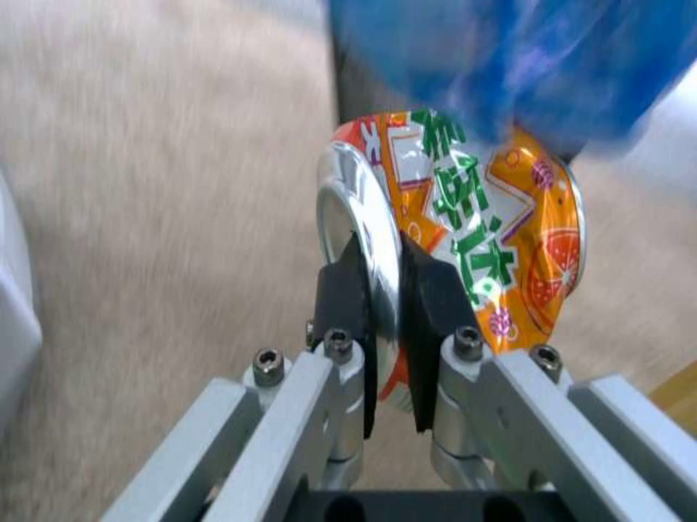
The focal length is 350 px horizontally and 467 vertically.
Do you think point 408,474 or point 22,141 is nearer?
point 408,474

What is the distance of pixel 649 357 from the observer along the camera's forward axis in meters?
0.454

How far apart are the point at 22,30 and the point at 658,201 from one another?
118.8 cm

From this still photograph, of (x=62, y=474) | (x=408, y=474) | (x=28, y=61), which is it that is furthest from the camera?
(x=28, y=61)

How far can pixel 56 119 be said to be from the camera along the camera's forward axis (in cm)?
44.0

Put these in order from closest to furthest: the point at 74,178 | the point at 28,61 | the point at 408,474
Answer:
the point at 408,474 < the point at 74,178 < the point at 28,61

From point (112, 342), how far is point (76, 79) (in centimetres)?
36.5

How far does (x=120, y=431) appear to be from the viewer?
265 mm

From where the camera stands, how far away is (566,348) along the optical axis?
426 mm

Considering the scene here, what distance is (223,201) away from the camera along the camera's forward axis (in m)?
0.427

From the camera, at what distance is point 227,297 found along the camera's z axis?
1.160 ft

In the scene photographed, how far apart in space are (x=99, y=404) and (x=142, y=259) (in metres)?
0.121

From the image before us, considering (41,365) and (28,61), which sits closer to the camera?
(41,365)

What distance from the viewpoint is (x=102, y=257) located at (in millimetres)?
345

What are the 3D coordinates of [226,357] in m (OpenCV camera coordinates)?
(-0.112, 0.066, 0.317)

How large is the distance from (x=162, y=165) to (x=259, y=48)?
1.112 ft

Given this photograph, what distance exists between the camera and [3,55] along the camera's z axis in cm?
48.6

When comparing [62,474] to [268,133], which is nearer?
[62,474]

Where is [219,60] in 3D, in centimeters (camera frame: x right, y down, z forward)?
(-23.1, -26.9, 62.0)

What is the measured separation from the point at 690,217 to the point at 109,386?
102.3 centimetres

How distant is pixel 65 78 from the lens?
19.33 inches

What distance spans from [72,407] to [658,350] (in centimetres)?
66.1

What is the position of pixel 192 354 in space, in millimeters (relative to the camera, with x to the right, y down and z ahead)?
(-140, 63, 312)
